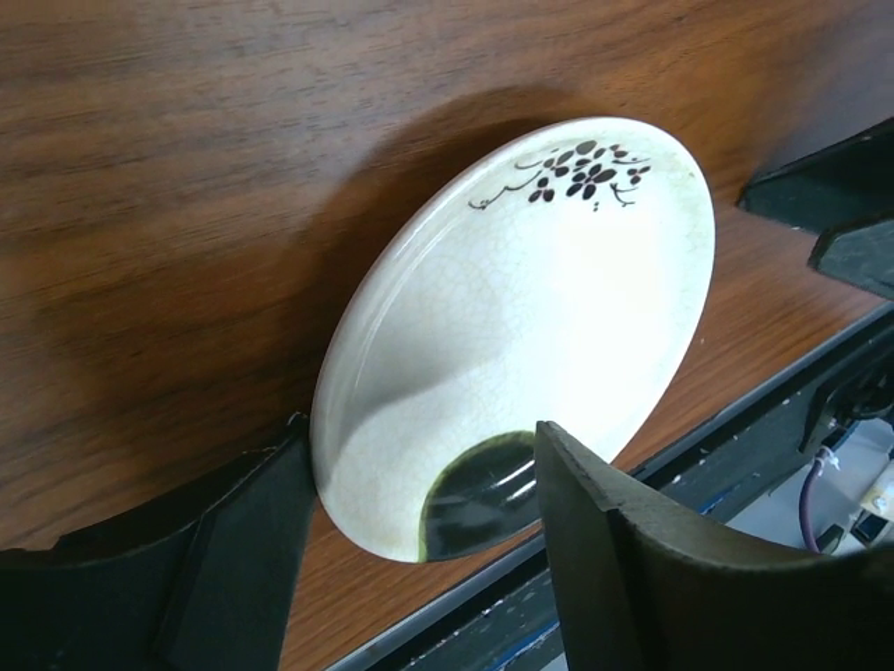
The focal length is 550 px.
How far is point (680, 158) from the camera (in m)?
0.150
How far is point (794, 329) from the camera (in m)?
0.323
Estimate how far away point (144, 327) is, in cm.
11.1
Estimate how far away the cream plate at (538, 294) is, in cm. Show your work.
Actual size ≈ 14.0 cm
Edges: (351, 537), (674, 139)
Apparent size = √((674 - 351)² + (537 - 139)²) = 513 px
Depth = focal length × actual size / apparent size = 550 × 14.0 / 513 = 15.0 cm
